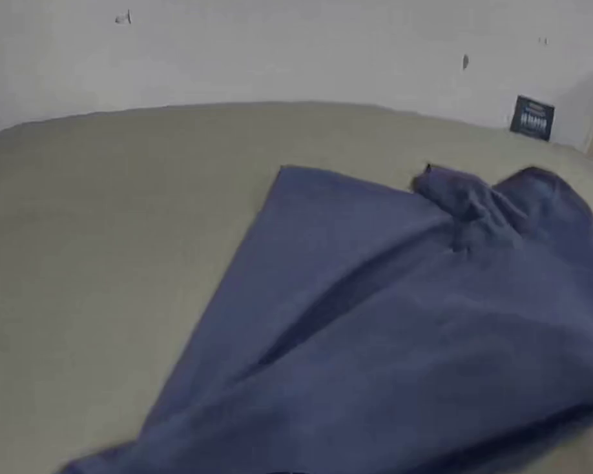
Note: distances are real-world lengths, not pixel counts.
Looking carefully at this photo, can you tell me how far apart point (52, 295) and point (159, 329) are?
4.72 inches

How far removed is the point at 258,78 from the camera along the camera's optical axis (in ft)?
3.279

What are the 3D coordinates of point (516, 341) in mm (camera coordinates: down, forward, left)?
(73, 242, -171)

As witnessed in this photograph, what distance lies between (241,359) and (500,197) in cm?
35.7

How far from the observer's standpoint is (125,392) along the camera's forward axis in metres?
0.205

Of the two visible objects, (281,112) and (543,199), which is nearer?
(543,199)

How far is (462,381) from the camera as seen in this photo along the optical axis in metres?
0.217

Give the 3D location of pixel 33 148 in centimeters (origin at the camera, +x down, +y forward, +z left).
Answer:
(-22.2, 65.3, 55.2)

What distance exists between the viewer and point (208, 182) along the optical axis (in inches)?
18.27

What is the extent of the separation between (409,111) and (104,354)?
1.054 metres

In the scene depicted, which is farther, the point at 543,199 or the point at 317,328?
the point at 543,199

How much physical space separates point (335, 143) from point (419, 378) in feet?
1.605

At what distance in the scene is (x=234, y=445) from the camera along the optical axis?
177 millimetres

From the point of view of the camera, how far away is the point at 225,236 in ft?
1.178

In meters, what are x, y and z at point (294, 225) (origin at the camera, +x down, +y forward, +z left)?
(-0.012, 0.365, 0.002)

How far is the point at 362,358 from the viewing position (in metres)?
0.232

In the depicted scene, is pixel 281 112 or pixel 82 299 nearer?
pixel 82 299

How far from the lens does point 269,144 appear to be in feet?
1.996

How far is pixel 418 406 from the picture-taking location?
202 millimetres

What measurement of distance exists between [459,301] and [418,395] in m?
0.101

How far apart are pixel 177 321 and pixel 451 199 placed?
33.3 cm

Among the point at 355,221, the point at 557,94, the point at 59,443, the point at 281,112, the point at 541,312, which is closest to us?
the point at 59,443

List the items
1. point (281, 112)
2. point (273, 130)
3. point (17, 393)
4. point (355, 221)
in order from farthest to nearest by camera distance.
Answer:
point (281, 112) > point (273, 130) > point (355, 221) > point (17, 393)
